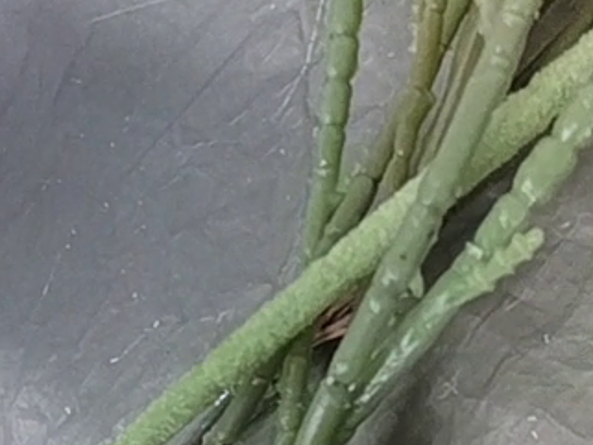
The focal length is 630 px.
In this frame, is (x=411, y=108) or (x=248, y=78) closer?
(x=411, y=108)

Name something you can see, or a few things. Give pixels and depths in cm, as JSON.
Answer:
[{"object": "paper sheet", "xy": [41, 191], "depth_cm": 19.4}]

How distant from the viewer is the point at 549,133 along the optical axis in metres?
0.082

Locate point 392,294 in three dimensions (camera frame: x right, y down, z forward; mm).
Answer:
(12, 9, 80)

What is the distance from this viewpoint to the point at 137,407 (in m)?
0.147

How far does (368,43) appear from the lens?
0.142 metres

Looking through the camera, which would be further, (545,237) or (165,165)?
(165,165)

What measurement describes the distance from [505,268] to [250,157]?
3.51 inches

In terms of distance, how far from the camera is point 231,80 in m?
0.164

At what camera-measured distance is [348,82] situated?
116 millimetres

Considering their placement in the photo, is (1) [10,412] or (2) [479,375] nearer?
(2) [479,375]

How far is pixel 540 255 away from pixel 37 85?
0.193 m

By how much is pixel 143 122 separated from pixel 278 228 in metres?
0.062

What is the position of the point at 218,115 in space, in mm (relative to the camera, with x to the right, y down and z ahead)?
(-20, -28, 163)

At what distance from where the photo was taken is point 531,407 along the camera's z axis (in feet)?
0.302

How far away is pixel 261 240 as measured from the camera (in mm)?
144

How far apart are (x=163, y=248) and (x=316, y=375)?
6.5 centimetres

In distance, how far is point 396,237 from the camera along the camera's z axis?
0.263 feet
